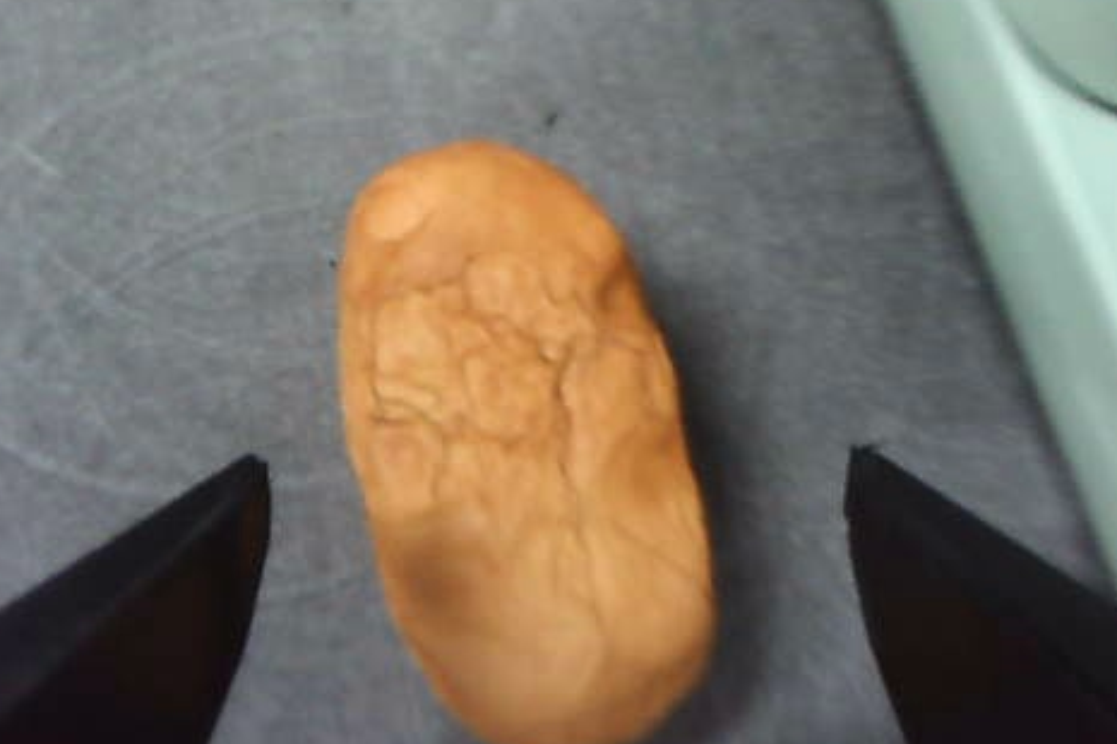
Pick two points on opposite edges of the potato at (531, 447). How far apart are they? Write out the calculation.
Physical span ≈ 4.7 cm
Endpoints: (360, 492), (681, 409)
Span in pixels = √((681 − 360)² + (492 − 409)²) = 332 px
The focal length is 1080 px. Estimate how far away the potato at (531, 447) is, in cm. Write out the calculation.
Depth = focal length × physical span ÷ span in pixels = 1080 × 4.7 ÷ 332 = 15.3 cm
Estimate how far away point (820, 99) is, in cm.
22.7
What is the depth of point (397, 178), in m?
0.168
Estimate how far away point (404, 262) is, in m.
0.160
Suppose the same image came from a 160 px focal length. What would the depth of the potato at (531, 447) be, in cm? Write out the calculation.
Depth = focal length × physical span ÷ span in pixels = 160 × 4.7 ÷ 332 = 2.3 cm
